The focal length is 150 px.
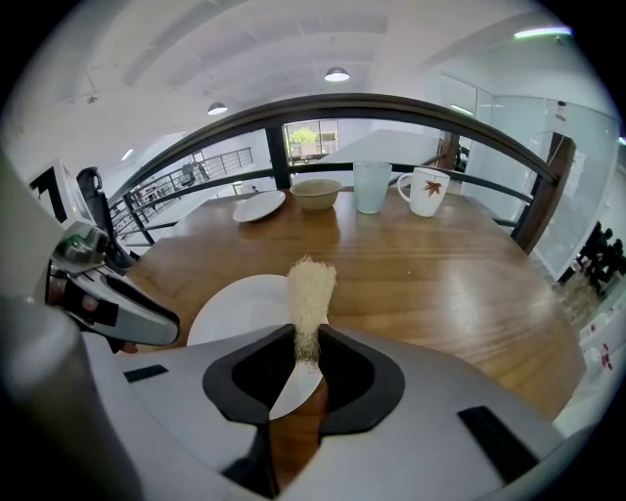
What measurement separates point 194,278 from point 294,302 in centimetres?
20.6

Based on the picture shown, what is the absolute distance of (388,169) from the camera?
247mm

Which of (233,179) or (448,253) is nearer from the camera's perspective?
(448,253)

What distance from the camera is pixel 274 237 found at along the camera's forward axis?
0.885 ft

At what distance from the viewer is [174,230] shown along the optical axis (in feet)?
1.20

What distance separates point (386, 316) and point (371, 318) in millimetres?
17

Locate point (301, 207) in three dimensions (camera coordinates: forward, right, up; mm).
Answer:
(353, -25, 109)

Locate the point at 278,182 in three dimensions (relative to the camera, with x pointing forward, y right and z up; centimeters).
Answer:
(53.1, -12.9, 26.8)

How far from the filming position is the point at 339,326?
0.458 feet

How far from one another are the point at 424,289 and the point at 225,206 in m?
0.54

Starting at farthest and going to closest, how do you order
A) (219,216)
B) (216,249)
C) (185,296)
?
(219,216) > (216,249) > (185,296)

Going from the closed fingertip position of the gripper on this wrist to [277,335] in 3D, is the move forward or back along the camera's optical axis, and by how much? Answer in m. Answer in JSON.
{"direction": "back", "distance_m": 0.021}

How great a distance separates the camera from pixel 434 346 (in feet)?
0.35

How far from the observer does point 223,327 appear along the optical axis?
141mm

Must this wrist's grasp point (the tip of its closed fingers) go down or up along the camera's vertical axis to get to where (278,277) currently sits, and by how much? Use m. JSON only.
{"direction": "up", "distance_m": 0.022}

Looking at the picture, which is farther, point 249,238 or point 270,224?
point 270,224

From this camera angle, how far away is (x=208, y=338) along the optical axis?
0.13 meters

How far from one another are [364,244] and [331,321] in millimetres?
137

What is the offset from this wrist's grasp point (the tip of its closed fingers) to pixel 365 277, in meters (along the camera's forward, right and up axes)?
(0.076, 0.075, 0.021)

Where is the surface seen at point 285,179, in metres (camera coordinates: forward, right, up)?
(0.522, -0.101, 0.275)

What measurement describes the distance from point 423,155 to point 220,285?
7.447 feet

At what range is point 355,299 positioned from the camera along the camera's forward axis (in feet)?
0.53

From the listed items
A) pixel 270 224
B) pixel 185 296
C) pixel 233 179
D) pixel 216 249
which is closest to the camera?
pixel 185 296

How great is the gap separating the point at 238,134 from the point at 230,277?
52.0 cm

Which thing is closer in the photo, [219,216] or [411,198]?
[411,198]

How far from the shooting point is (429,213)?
272mm

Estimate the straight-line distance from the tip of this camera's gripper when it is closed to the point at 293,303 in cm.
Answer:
1.6
